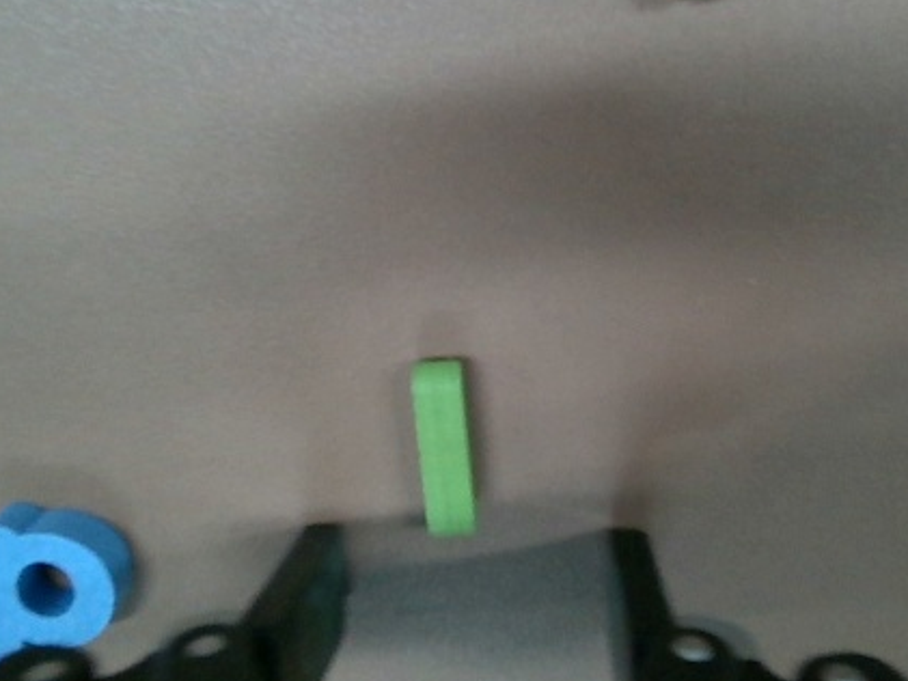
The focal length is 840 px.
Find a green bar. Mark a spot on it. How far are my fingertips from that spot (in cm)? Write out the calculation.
Where the fingertips would meet: at (478, 572), depth ≈ 16.4 cm
Green bar: at (438, 378), depth ≈ 13.7 cm
Forward = object depth - fingertip depth = 13.7 - 16.4 = -2.7 cm
Right of the fingertips ≈ -0.5 cm
Down from the fingertips ≈ -4.2 cm
Straight-line distance = sqrt(forward^2 + right^2 + down^2) = sqrt((-2.7)^2 + (-0.5)^2 + (-4.2)^2) = 5.0 cm
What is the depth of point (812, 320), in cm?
14.0
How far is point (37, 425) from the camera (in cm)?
14.7
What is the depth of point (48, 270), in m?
0.139
